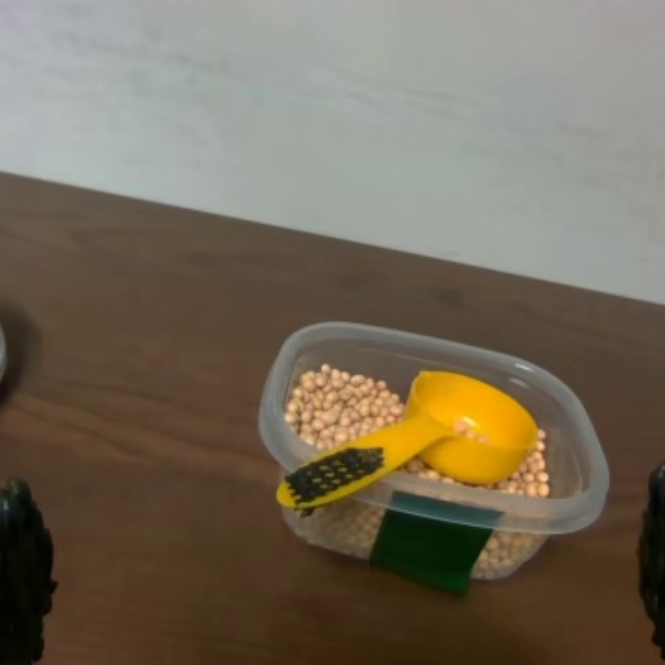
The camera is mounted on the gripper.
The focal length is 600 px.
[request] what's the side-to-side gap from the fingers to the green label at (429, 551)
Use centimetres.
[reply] 4.3 right
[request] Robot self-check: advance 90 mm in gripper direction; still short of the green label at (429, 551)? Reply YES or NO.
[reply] YES
